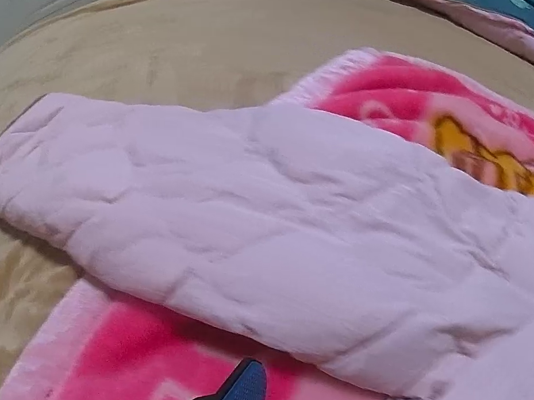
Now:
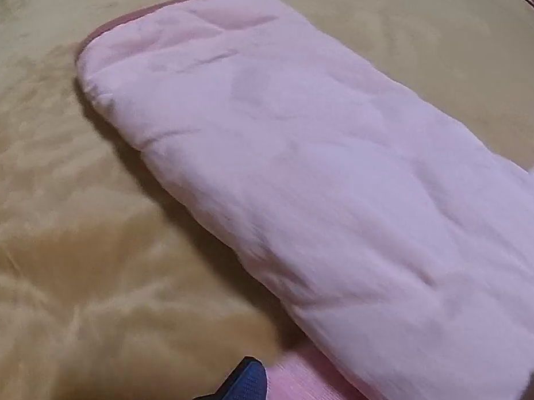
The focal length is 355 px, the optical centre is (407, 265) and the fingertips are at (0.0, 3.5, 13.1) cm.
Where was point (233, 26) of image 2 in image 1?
[40, 127]
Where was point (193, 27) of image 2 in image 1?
[19, 139]
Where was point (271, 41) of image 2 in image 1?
[58, 124]
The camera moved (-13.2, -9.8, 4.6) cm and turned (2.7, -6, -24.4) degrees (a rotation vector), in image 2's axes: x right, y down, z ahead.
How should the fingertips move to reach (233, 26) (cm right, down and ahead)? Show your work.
Match in image 1: (40, 127)
Lens distortion: too large to triangulate
Depth by eye ≈ 15.7 cm
Right of the camera ≈ -10.5 cm
Down from the camera ≈ -14.3 cm
From the fingertips = (right, down, depth) - fingertips = (-10.5, -14.3, 15.7) - (0.0, 3.5, 13.1) = (-10.5, -17.8, 2.6) cm
Between the fingers? no
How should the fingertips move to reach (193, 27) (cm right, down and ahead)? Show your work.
Match in image 1: (19, 139)
Lens distortion: too large to triangulate
Depth by eye ≈ 14.0 cm
Right of the camera ≈ -12.2 cm
Down from the camera ≈ -13.6 cm
From the fingertips = (right, down, depth) - fingertips = (-12.2, -13.6, 14.0) - (0.0, 3.5, 13.1) = (-12.2, -17.1, 0.9) cm
Between the fingers? no
